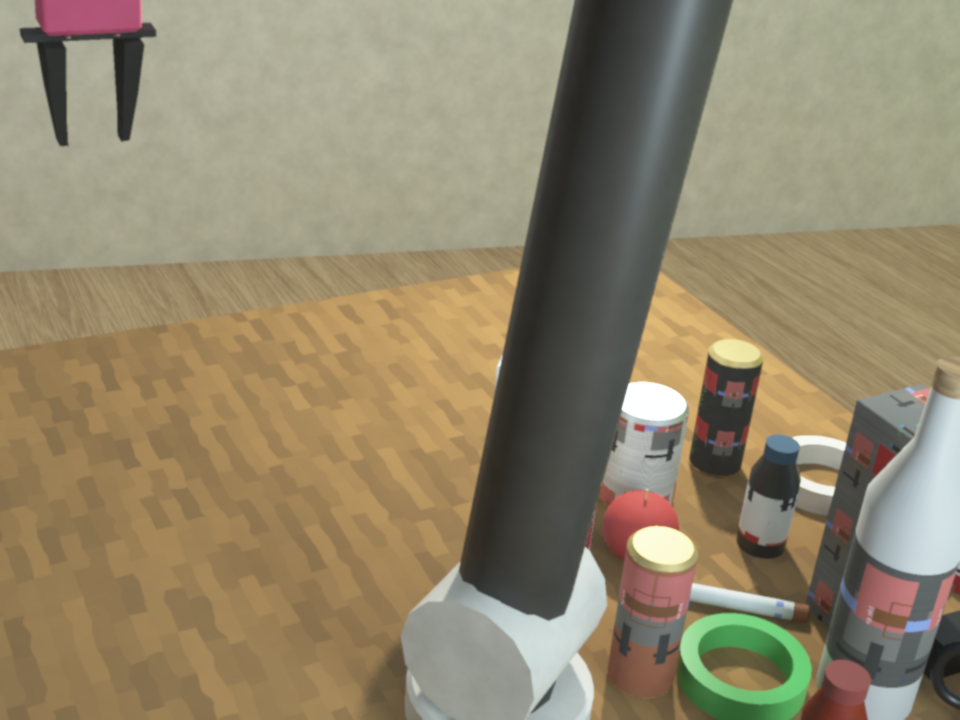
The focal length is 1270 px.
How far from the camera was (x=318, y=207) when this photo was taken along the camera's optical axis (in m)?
3.603

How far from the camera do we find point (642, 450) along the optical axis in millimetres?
1165

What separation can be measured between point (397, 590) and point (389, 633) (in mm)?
55

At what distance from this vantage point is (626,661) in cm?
98.3

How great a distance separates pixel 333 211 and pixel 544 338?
2.926 metres

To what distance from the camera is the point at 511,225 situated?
149.44 inches

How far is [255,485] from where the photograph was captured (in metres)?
1.209

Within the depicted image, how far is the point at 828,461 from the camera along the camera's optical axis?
1305 mm

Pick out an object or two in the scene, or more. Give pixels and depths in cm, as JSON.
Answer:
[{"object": "marker", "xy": [749, 603], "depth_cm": 108.9}, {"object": "bottle", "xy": [903, 558], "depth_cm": 91.4}]

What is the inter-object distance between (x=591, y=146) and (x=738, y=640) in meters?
0.526

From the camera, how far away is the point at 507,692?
87.5cm

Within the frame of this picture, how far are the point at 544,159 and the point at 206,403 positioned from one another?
2.285 feet

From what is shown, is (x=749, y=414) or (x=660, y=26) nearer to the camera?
(x=660, y=26)

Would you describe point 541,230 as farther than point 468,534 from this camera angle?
No

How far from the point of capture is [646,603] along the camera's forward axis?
3.112 feet

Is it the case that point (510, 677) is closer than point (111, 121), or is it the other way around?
point (510, 677)

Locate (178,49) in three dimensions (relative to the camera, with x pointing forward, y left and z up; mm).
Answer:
(3283, 779, 802)

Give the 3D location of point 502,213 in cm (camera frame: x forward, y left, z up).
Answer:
(376.8, -6.7, 43.4)
